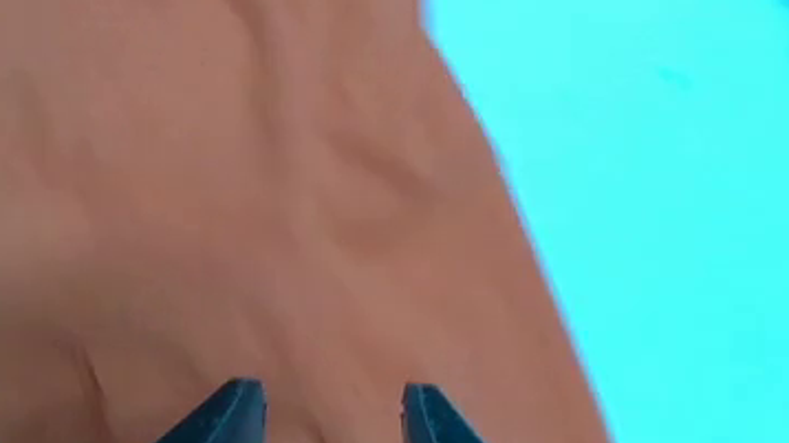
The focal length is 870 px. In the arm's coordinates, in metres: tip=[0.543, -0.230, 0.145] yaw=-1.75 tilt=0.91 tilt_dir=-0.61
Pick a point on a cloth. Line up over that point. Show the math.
Cloth: at (109, 106)
Going straight down, the gripper lands at: (145, 328)
Gap right in the image ≈ -0.010 m
Gap up in the image ≈ 0.065 m
Image right, in the arm's axes = (cos(yaw), sin(yaw)) = (cos(-1.75), sin(-1.75)) = (-0.178, -0.984)
Image up, in the arm's axes = (-sin(yaw), cos(yaw)) = (0.984, -0.178)
Move = gap right × image right + gap up × image up = -0.010 × (-0.178, -0.984) + 0.065 × (0.984, -0.178) = (0.066, -0.002) m
Target = tip + move = (0.543, -0.230) + (0.066, -0.002) = (0.609, -0.232) m
Distance to move = √(0.066² + (-0.002)²) = 0.066 m
Lined up before the move (within 0.02 m)? 0.066 ≥ 0.02, so no
